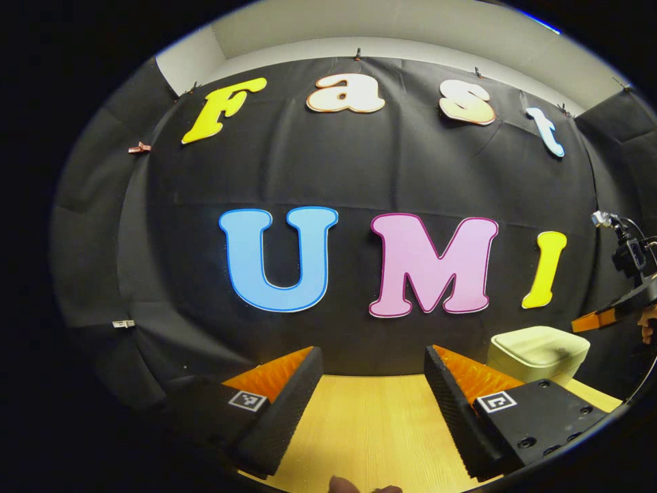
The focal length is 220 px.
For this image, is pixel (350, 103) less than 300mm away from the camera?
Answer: no
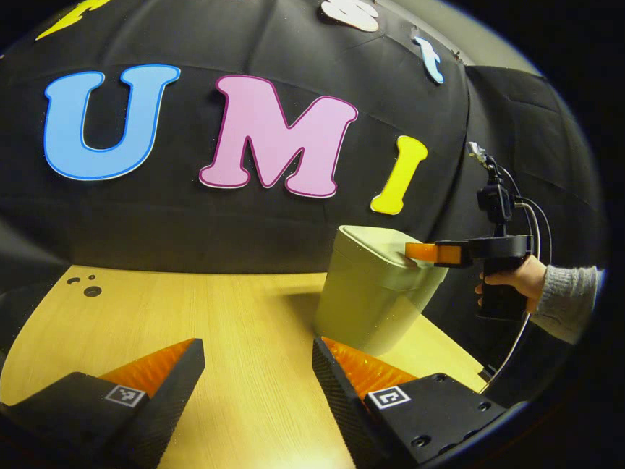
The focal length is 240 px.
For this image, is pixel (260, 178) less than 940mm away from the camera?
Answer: yes
